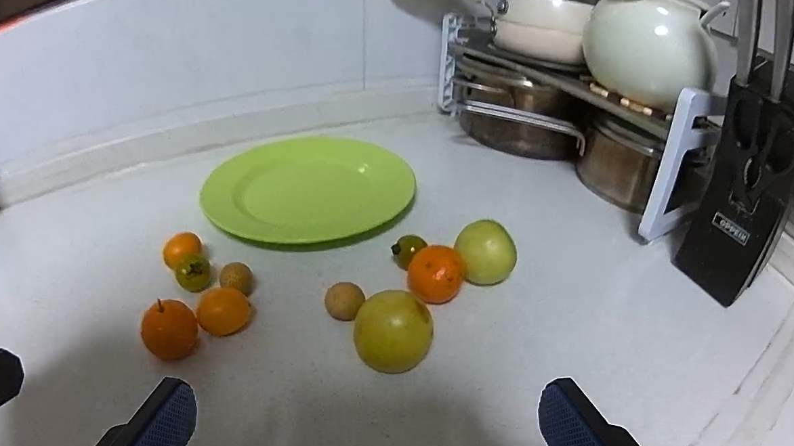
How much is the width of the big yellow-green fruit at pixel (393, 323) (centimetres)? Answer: About 4.7 centimetres.
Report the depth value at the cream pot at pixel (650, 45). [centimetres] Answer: About 28.6 centimetres.
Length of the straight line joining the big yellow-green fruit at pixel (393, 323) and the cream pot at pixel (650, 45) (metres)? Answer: About 0.344 metres.
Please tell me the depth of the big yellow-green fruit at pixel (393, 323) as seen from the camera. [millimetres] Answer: About 236 millimetres.
